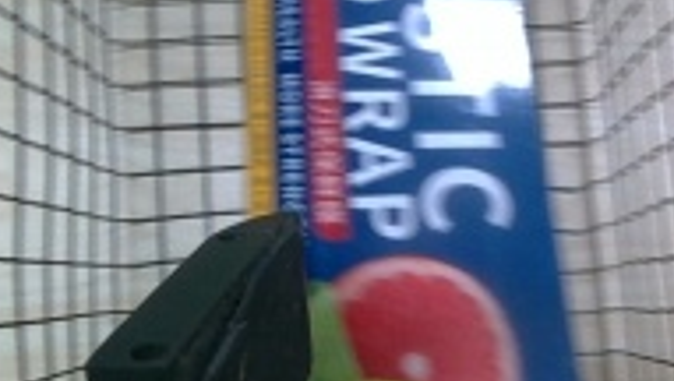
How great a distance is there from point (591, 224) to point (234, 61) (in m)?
0.118

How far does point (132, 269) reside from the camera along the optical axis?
230mm

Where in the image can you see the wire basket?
(89, 54)

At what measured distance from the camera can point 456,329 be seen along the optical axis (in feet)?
0.454

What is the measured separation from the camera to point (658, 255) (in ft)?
0.736

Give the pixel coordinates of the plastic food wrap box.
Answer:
(421, 227)

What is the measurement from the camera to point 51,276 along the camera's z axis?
0.230 metres

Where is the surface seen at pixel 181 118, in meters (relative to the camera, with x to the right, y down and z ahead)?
(-0.044, -0.021, 0.236)

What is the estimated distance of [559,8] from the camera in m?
0.235

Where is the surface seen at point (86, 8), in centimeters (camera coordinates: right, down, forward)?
(-7.1, -5.3, 24.1)

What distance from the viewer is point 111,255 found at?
231 mm

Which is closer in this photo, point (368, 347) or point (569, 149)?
point (368, 347)

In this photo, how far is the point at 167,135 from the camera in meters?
0.235

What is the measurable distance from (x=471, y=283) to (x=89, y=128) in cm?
13.7

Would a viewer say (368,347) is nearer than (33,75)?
Yes

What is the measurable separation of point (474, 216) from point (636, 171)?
4.25 inches

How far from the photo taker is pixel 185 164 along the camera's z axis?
23.4 centimetres

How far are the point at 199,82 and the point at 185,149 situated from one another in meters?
0.020

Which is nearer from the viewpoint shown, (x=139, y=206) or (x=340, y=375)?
(x=340, y=375)
